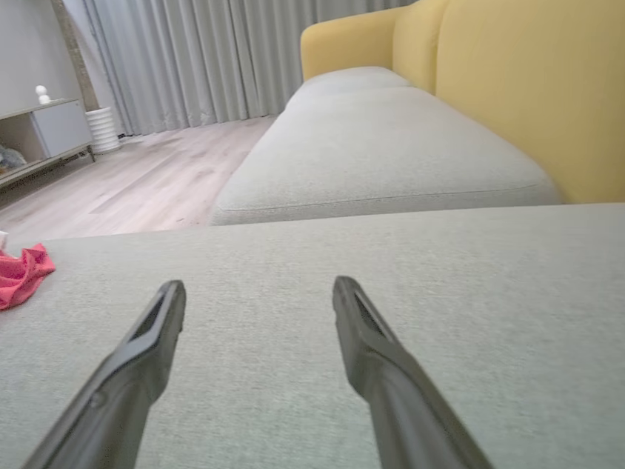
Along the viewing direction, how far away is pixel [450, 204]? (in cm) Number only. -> 57.4
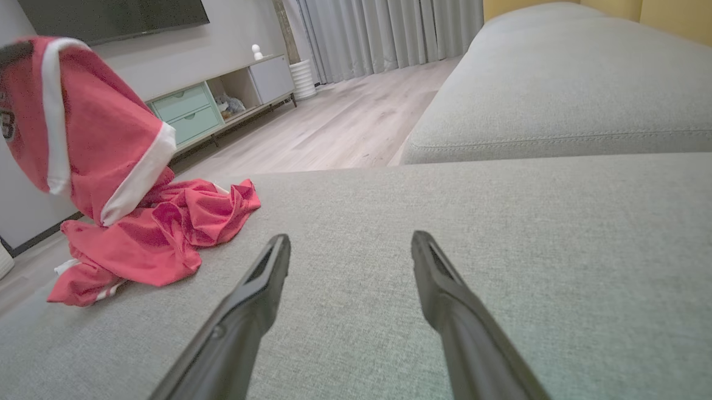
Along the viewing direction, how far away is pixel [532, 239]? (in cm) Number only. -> 18.8
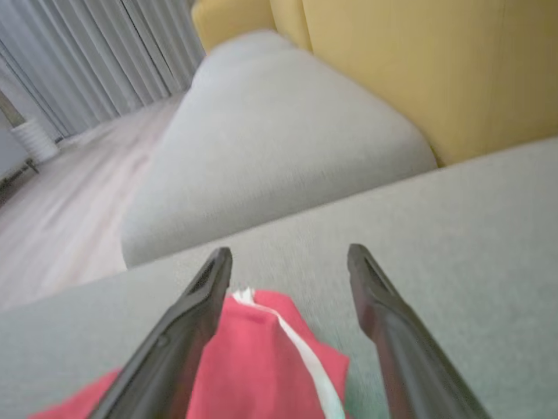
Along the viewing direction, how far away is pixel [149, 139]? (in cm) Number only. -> 219.4
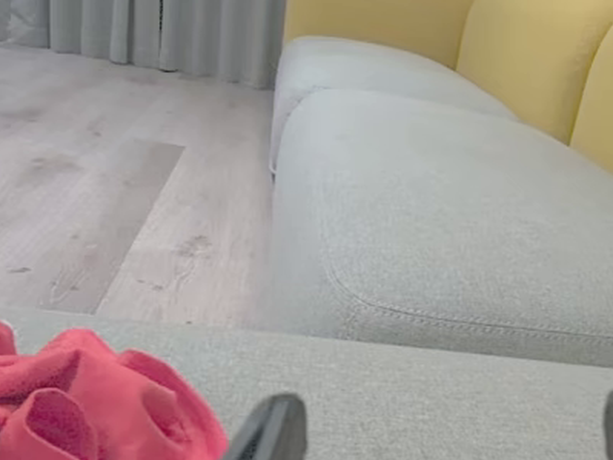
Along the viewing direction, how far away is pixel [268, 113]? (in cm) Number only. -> 306.8
